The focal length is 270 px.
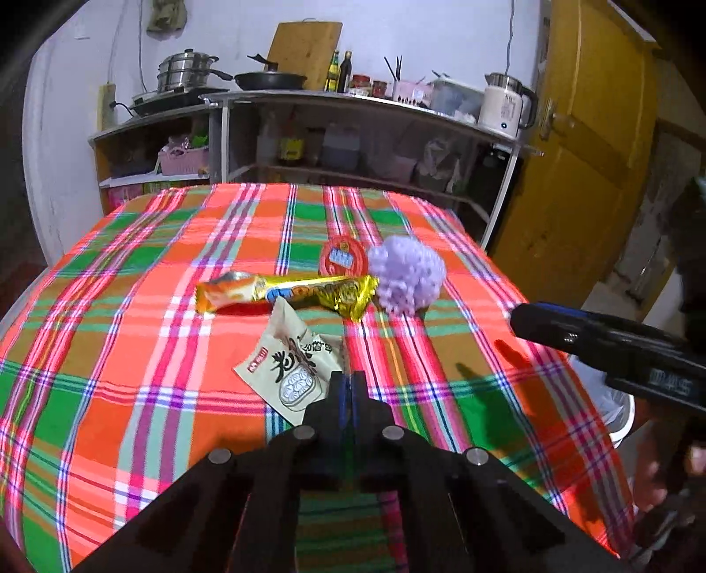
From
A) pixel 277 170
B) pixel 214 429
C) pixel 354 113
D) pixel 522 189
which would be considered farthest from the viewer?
pixel 277 170

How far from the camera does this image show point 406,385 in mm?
166

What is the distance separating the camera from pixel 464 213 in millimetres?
1167

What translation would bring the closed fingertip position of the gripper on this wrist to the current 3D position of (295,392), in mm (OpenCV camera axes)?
(-30, 12, 13)

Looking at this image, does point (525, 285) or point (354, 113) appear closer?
point (354, 113)

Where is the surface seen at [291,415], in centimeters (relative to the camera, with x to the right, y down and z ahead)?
(-3.2, 5.9, 13.7)

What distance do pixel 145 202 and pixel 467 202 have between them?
1.20 metres

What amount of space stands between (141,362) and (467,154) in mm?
1380

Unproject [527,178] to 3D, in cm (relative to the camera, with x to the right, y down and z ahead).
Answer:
(71.2, -52.2, 83.1)

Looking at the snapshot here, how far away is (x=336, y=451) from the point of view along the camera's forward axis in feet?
0.24

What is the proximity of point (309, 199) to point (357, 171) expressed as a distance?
81.4cm

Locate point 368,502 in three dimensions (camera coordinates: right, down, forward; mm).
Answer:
(9, 95, 107)

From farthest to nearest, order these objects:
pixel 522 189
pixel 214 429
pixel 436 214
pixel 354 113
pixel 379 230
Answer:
1. pixel 354 113
2. pixel 522 189
3. pixel 436 214
4. pixel 379 230
5. pixel 214 429

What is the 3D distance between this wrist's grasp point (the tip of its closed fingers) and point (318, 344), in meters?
0.03

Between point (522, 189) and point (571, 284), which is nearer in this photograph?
point (522, 189)

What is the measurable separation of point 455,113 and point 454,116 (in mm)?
14

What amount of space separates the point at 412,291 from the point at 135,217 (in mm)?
405

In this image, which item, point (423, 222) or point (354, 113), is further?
point (354, 113)

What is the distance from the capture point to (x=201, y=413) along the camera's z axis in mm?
128

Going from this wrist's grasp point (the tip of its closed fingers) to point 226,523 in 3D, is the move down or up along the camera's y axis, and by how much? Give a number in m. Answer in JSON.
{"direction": "down", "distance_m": 0.019}

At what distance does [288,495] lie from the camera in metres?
0.05

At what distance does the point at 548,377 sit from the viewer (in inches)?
7.24

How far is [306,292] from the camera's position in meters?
0.19

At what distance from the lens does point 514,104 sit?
1.880ft

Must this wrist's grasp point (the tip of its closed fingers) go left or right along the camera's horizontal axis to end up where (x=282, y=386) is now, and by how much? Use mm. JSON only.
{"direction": "left", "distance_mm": 38}

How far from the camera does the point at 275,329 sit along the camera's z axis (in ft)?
0.52

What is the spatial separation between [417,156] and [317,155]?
17.69 inches
